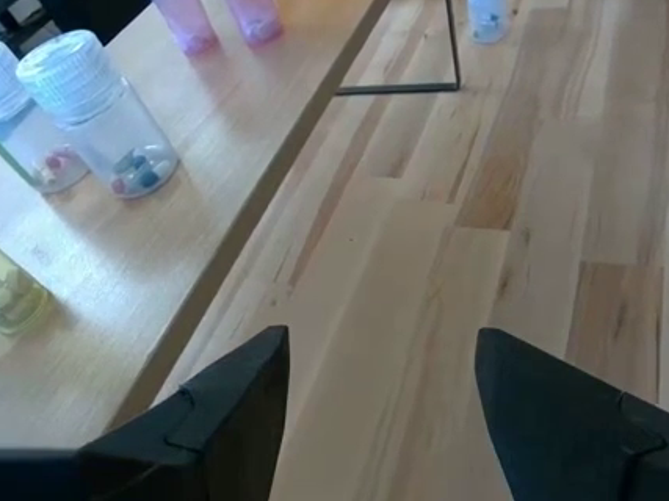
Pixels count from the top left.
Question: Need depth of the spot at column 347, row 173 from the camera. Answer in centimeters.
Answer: I'd estimate 42.0 centimeters.

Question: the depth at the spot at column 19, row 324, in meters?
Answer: Somewhere near 0.188 meters.

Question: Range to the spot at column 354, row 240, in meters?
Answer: Roughly 0.368 meters.

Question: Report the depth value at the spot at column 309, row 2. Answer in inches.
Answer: I'd say 11.8 inches.

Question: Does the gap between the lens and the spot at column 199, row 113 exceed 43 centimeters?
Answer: No

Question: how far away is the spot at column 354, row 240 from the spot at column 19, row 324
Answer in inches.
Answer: Around 8.9 inches, point to point.

